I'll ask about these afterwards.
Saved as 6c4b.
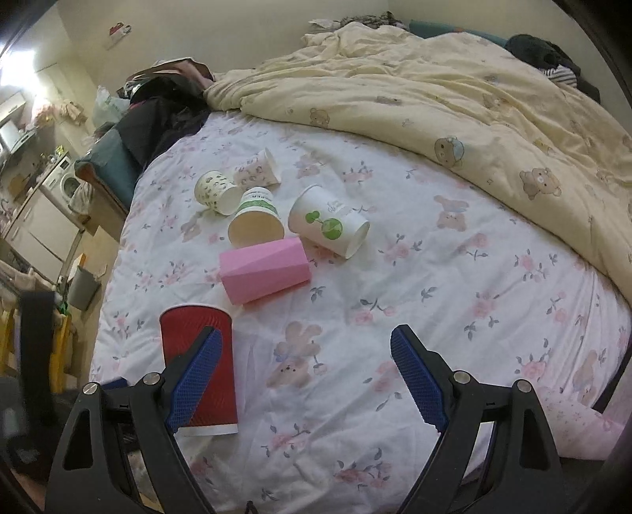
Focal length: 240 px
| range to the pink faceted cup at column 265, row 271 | 25.6 cm |
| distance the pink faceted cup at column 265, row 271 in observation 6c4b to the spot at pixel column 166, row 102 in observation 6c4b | 106.4 cm |
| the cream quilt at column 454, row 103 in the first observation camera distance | 35.1 cm |
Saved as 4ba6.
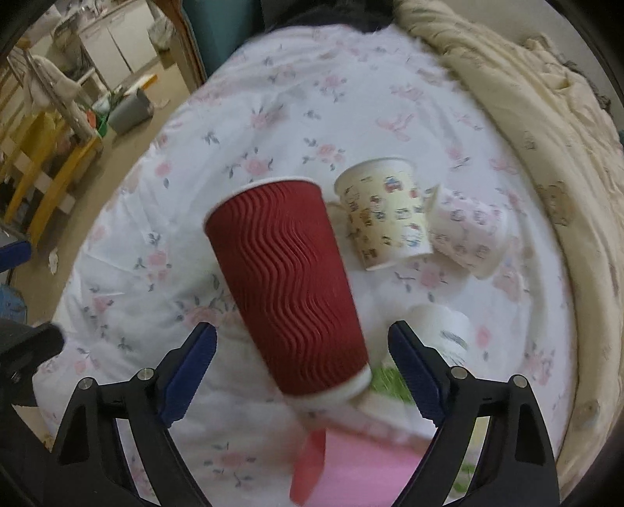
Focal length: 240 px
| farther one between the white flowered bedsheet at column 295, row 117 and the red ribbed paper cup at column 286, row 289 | the white flowered bedsheet |
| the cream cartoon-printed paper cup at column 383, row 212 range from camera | 14.9 cm |
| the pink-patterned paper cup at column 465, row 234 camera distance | 15.1 cm |
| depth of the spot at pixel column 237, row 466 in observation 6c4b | 17.0 cm |
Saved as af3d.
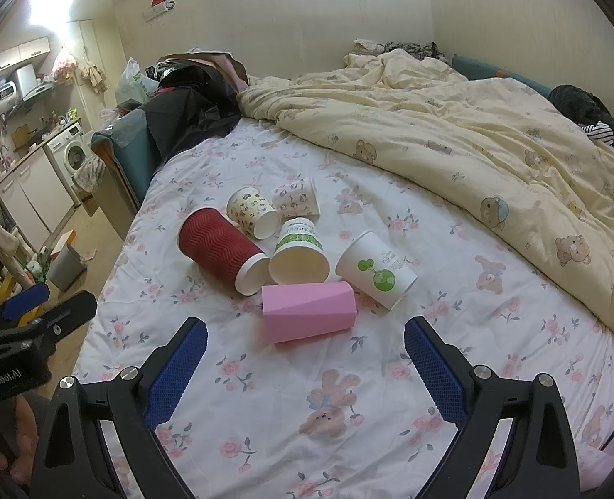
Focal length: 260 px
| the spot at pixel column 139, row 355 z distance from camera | 26.8 cm |
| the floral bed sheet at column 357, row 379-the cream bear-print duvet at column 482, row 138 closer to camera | the floral bed sheet |
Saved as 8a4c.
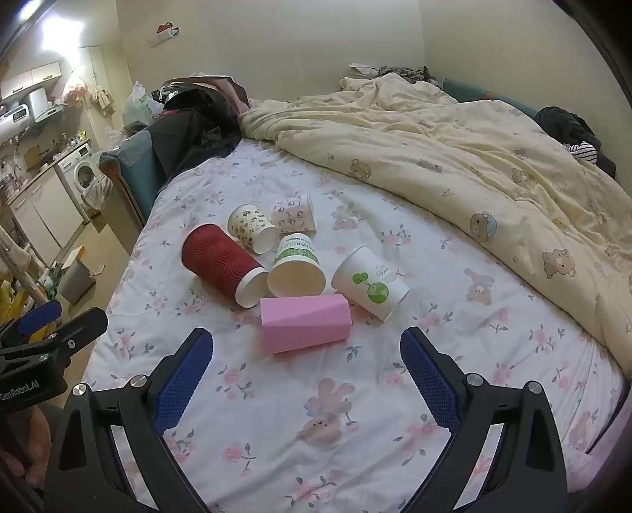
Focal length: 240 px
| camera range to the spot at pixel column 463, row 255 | 32.5 cm |
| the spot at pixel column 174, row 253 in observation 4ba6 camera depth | 19.9 cm |
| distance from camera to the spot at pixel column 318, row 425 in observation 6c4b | 19.2 cm |
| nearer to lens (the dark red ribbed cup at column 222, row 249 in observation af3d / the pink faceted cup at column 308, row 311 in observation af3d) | the pink faceted cup |
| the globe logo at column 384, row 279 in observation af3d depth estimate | 26.9 cm |
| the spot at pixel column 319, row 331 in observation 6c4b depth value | 25.1 cm |
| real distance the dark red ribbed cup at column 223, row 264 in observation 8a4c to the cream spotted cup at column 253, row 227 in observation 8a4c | 9.0 cm |
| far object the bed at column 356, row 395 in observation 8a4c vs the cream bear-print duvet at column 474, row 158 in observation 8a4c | the cream bear-print duvet |
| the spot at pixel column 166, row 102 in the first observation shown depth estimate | 77.6 cm |
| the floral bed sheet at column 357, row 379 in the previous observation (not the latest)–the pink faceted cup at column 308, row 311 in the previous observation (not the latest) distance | 8.9 cm |
